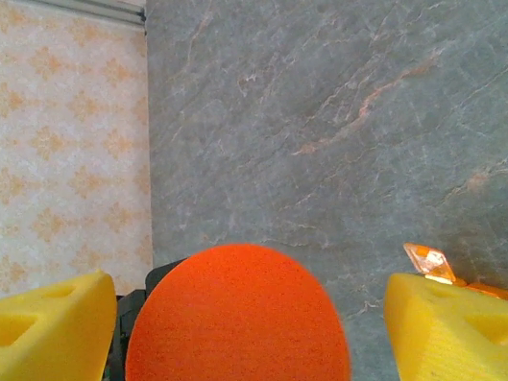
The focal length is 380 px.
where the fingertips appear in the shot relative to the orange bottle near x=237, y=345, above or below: above
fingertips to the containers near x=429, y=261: 0.215 m
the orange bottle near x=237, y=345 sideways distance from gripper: left 0.003 m
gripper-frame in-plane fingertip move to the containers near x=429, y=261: right 0.127 m, down 0.112 m
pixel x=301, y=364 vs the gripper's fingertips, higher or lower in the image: lower
